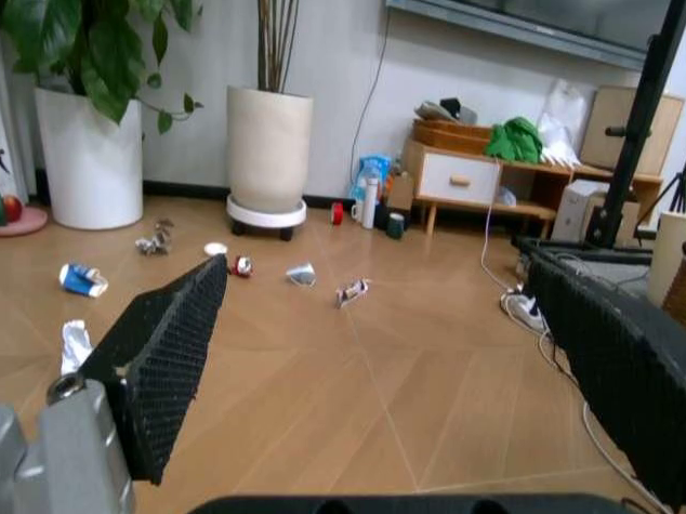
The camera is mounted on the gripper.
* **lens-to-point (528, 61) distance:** 225 cm
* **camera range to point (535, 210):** 214 cm
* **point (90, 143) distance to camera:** 136 cm
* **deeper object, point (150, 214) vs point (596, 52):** point (596, 52)
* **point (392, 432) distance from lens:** 82 cm
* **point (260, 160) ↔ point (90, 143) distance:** 66 cm
